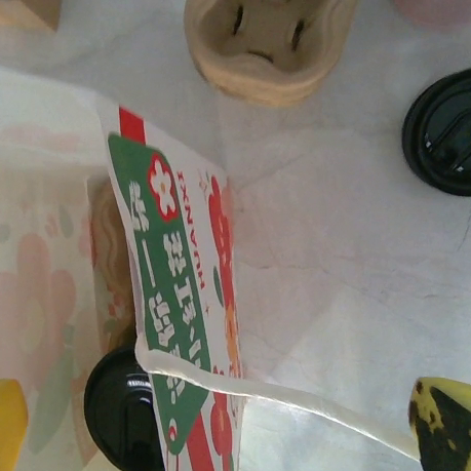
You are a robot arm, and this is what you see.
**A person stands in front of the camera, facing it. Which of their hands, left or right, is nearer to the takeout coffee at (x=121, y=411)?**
right

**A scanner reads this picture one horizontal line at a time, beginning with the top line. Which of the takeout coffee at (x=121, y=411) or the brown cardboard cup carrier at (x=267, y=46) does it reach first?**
the brown cardboard cup carrier

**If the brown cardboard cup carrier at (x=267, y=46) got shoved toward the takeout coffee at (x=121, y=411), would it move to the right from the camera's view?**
no

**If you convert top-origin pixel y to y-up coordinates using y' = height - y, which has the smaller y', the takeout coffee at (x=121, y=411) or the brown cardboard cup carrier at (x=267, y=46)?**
the takeout coffee

